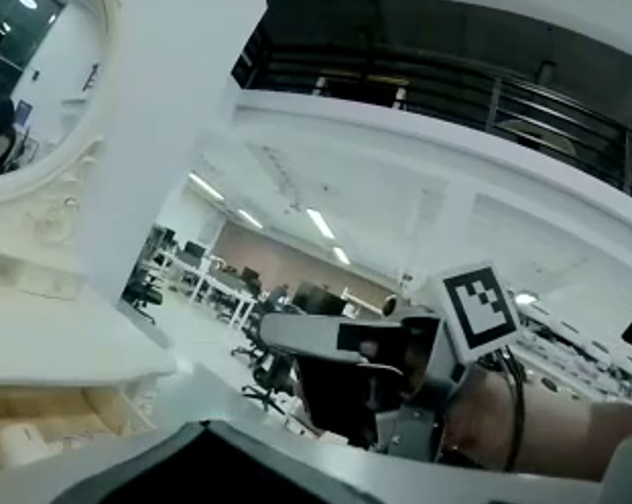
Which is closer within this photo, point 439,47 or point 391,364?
point 391,364

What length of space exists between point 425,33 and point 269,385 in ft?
17.151

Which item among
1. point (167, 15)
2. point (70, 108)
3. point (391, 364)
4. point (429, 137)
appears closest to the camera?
point (391, 364)

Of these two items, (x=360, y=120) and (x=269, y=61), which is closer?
(x=360, y=120)

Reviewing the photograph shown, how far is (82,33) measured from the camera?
520 millimetres

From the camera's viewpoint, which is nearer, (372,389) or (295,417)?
(372,389)

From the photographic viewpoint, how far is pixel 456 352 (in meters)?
0.213

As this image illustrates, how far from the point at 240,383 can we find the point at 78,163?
3.290 meters

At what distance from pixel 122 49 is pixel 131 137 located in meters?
0.244

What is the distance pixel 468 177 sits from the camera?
261.9 centimetres

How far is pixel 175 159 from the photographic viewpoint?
3.163 feet

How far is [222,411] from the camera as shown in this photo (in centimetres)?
242.2

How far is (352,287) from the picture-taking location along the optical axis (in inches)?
229.43

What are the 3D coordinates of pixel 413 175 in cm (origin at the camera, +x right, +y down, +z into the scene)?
(93.3, -70.9, 303.4)

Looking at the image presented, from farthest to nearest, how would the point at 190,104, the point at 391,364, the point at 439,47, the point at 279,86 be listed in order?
the point at 439,47 → the point at 279,86 → the point at 190,104 → the point at 391,364

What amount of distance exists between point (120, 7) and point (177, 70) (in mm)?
272

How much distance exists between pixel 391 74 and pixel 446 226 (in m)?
1.835

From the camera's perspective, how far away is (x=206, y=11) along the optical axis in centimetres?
82.3

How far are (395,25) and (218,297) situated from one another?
5.276m

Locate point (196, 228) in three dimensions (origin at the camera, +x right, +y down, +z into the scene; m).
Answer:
(-2.047, -0.439, 5.080)

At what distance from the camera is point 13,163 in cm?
46.8

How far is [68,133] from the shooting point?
577mm

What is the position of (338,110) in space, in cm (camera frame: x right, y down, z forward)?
(26.7, -134.9, 297.3)
